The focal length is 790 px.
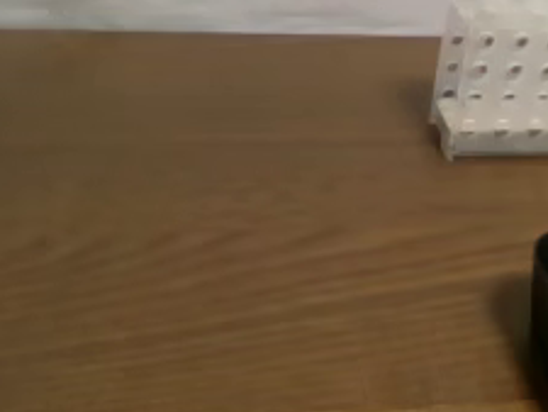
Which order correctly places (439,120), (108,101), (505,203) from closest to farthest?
(505,203)
(439,120)
(108,101)

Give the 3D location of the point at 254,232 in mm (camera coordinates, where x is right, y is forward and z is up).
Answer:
(-9, 420, -13)

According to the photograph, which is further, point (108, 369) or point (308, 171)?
point (308, 171)

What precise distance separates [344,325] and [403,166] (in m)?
0.146

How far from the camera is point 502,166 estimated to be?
0.483 m

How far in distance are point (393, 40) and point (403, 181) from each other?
0.678ft

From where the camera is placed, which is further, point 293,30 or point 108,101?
point 293,30

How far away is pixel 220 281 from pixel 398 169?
146 millimetres

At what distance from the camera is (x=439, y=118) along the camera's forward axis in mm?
484

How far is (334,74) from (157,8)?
0.155 metres

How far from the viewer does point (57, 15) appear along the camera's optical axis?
62.0 centimetres

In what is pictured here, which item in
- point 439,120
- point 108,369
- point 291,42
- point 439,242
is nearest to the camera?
point 108,369

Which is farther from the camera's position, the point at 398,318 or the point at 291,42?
the point at 291,42

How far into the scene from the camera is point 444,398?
1.081ft

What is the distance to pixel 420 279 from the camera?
0.391m

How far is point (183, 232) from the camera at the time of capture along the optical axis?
0.419 metres

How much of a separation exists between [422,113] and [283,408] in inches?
10.79

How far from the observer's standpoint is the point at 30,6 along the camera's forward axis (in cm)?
61.5

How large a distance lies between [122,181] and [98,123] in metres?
0.069

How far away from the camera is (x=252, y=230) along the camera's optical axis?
1.384 feet

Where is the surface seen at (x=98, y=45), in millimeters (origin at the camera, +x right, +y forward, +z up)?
(-131, 602, 122)

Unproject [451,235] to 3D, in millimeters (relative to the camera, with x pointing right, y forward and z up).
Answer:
(97, 423, -16)

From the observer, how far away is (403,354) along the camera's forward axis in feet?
1.148
